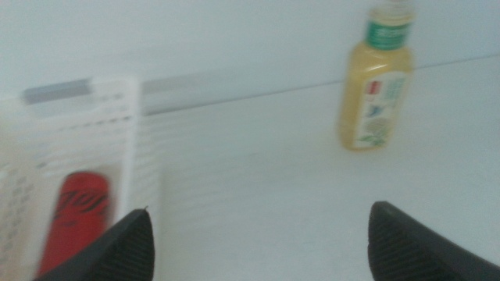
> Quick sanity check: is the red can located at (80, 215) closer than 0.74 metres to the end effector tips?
yes
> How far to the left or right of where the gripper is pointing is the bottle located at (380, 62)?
right 12.4 centimetres
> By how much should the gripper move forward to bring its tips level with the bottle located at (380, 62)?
approx. 24.8 centimetres
